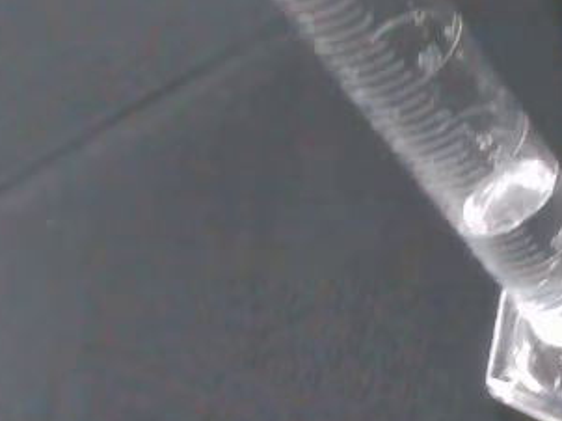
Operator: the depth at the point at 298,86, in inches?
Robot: 17.5 inches
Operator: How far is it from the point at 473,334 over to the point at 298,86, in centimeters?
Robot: 16.8 centimeters
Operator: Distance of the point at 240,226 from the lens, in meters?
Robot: 0.406 meters
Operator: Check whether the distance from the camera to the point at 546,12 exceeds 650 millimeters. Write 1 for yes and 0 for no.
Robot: 0
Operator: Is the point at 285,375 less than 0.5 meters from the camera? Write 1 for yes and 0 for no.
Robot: 1
